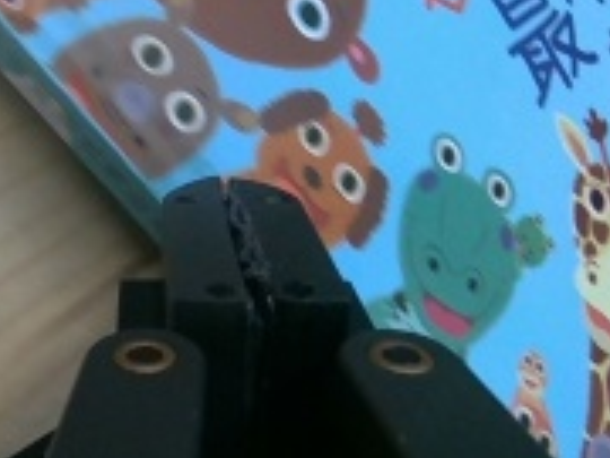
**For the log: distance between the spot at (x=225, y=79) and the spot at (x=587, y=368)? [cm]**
I'd say 10.1 centimetres.

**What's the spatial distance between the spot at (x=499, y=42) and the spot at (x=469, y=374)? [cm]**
10.6 centimetres or so.

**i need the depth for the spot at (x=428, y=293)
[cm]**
Maybe 13.2 centimetres.

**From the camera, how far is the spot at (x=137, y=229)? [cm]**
12.3 centimetres, roughly.

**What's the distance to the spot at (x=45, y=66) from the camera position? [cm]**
The camera is 8.9 centimetres from the spot at (x=45, y=66).

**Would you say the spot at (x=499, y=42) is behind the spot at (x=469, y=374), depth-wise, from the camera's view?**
Yes.

